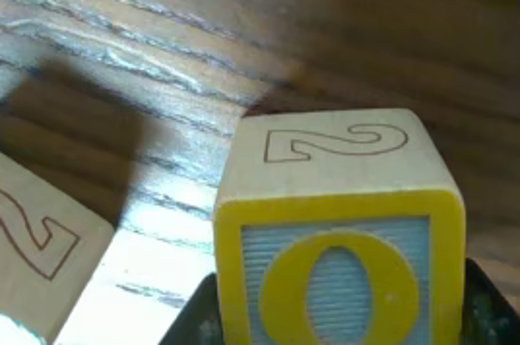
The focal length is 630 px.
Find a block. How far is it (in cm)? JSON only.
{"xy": [340, 204], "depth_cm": 7.6}
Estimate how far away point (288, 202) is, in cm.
7.6
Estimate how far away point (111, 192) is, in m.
0.11
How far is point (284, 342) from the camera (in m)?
0.08
